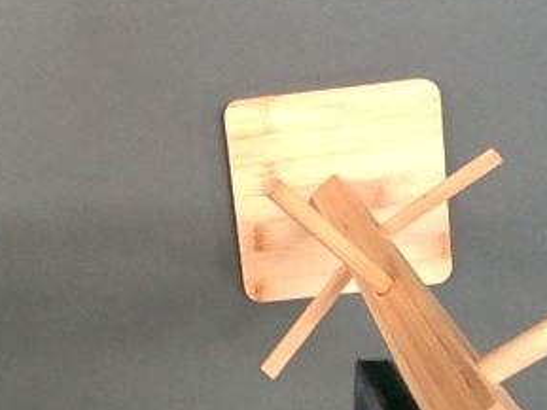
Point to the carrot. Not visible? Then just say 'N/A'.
N/A
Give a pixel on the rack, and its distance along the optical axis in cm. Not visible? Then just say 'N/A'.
(x=339, y=184), 55.6 cm
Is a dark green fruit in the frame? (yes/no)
no
